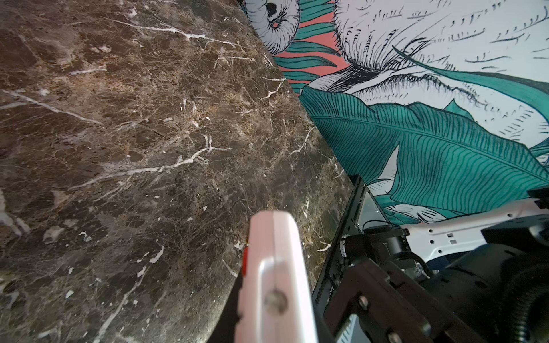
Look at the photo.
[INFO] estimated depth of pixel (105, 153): 9.9 inches
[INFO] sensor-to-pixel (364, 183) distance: 27.9 inches
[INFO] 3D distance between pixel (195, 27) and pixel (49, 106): 13.0 inches
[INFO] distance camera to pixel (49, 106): 9.1 inches
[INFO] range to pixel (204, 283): 10.6 inches
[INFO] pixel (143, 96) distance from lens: 12.2 inches
